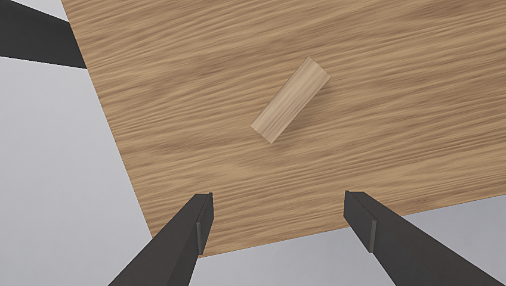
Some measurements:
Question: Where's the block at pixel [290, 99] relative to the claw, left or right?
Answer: Right

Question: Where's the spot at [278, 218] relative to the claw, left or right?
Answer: Right

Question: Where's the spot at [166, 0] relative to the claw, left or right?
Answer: Left

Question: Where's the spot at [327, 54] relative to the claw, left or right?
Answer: Right

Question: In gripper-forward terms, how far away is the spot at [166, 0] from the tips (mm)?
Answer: About 210 mm

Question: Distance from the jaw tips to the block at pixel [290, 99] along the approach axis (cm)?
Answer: About 17.7 cm

